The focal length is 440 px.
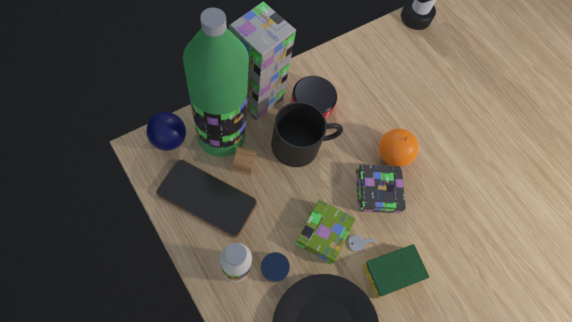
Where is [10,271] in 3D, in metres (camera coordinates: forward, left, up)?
(1.553, 0.971, -0.389)

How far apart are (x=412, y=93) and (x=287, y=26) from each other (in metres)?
0.342

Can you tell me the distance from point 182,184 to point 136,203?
102.5 cm

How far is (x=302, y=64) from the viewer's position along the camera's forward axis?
892 mm

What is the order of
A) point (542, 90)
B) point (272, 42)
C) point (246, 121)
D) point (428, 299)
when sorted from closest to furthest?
point (272, 42) < point (428, 299) < point (246, 121) < point (542, 90)

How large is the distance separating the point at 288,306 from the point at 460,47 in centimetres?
65.3

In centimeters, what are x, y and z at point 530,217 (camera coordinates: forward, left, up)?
(80.9, -44.8, -10.4)

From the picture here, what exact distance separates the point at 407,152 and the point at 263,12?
0.337 meters

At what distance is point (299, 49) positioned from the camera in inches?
81.20

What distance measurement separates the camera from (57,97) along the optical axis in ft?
6.035

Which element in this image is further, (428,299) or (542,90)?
(542,90)

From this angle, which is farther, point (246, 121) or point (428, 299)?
point (246, 121)

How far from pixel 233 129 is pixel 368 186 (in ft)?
0.835

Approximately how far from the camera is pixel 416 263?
2.367 feet

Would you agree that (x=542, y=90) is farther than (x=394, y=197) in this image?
Yes

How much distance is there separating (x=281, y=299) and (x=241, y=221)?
0.142m

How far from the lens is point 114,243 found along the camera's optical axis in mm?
1627

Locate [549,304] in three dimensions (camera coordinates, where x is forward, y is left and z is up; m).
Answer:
(0.748, -0.448, -0.243)

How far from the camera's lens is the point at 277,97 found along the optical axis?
82.4 centimetres

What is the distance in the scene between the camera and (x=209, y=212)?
2.438 feet

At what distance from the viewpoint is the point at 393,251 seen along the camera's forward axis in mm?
727

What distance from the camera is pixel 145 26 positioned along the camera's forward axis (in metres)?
2.027

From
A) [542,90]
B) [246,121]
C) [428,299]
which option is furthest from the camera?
[542,90]
